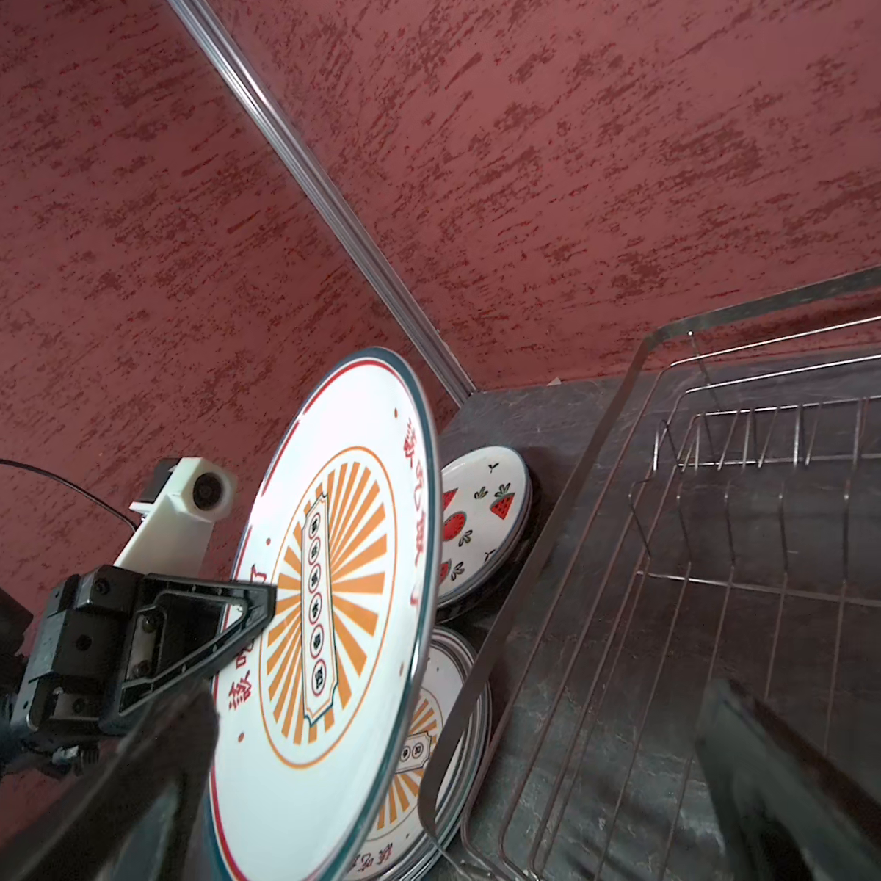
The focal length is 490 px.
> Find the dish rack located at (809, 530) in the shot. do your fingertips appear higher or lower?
lower
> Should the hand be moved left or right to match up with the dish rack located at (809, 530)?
right
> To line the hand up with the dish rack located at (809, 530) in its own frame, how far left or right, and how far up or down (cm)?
right 25.2 / down 12.7
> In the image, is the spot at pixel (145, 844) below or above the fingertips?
below
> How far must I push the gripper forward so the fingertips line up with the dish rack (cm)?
22.4
